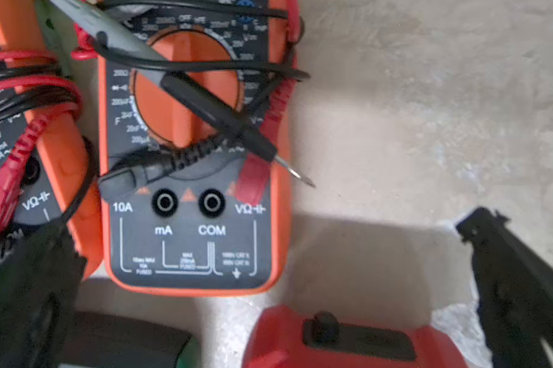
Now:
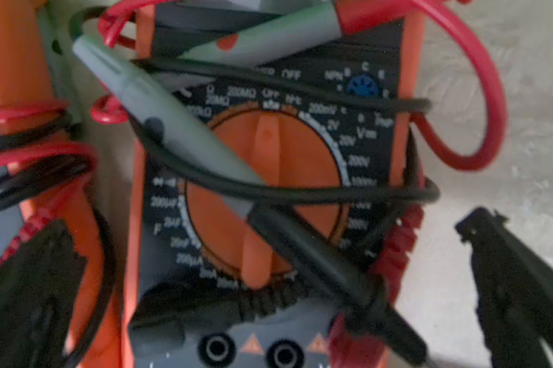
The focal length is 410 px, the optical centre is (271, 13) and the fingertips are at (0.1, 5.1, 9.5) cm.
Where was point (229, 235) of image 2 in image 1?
[164, 116]
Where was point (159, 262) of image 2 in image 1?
[120, 143]
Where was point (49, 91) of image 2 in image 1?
[42, 46]
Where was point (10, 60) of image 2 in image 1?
[13, 22]
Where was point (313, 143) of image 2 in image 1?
[215, 48]
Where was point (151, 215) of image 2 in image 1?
[112, 112]
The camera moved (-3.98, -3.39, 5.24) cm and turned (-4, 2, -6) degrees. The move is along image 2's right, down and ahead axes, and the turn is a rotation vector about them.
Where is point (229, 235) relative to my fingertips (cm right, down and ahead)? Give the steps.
Match in image 1: (164, 116)
Lens distortion: small
Corrected for the turn = (164, 116) rotated by (4, -2, 6) degrees = (142, 75)
Disparity in y = 75 - 235 = -160 px
Pixels from centre = 75 - 13 = 62 px
Depth = (focal length * move down - pixels from centre * move ahead) / disparity = (410 * (-3.39) - 62 * 5.24) / (-160) = (-1389.9 - 324.88) / (-160) = -1714.78 / (-160) = 10.7 cm
Right of the camera ~ -1.1 cm
Down from the camera ~ 5.4 cm
From the fingertips = (right, down, depth) - fingertips = (-1.1, 5.4, 10.7) - (0.1, 5.1, 9.5) = (-1.2, 0.3, 1.2) cm
Is that point where the fingertips would close? maybe
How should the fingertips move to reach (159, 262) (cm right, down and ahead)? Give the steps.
Match in image 1: (120, 143)
Lens distortion: small
Corrected for the turn = (120, 143) rotated by (4, -2, 6) degrees = (95, 97)
Disparity in y = 97 - 262 = -165 px
Pixels from centre = 97 - 13 = 84 px
Depth = (focal length * move down - pixels from centre * move ahead) / disparity = (410 * (-3.39) - 84 * 5.24) / (-165) = (-1389.9 - 440.16) / (-165) = -1830.06 / (-165) = 11.1 cm
Right of the camera ~ -3.0 cm
Down from the camera ~ 6.3 cm
From the fingertips = (right, down, depth) - fingertips = (-3.0, 6.3, 11.1) - (0.1, 5.1, 9.5) = (-3.1, 1.2, 1.6) cm
Is that point where the fingertips would close? no
